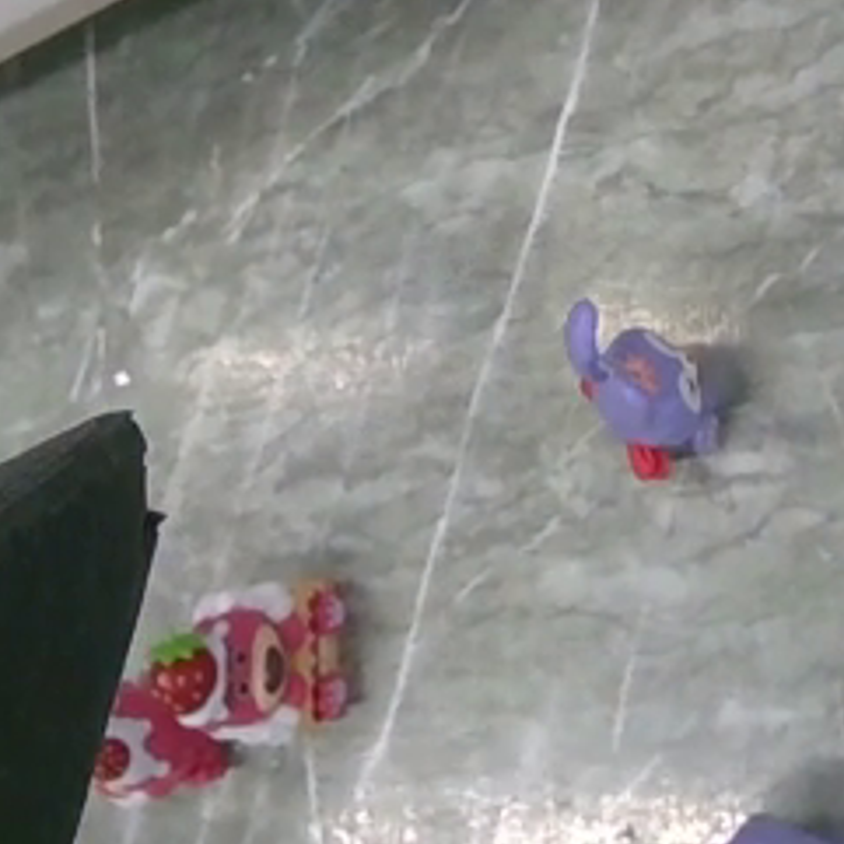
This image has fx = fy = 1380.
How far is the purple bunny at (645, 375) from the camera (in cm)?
42.1
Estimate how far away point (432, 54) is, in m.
0.484
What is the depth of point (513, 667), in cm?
45.2
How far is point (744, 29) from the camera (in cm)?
44.8
